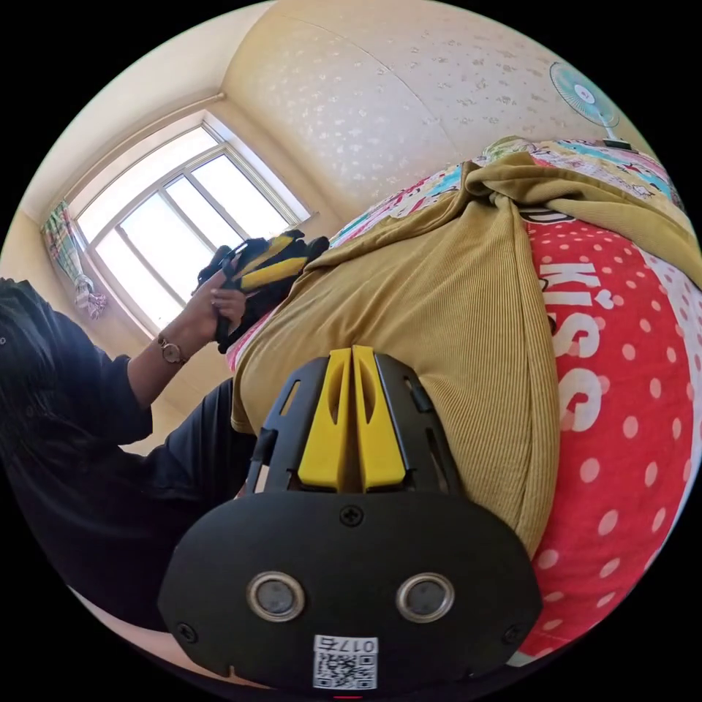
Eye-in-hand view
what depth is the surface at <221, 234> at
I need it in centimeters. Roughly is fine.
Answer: About 139 centimeters from the camera.
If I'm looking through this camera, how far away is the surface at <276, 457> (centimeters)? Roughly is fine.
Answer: 6 centimeters or so.
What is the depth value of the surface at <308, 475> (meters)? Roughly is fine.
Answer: Roughly 0.06 meters.
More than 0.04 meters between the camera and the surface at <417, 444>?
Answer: Yes.
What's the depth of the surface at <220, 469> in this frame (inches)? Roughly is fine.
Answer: Looks like 13 inches.
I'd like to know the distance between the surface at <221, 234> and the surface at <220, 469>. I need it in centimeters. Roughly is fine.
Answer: Roughly 188 centimeters.
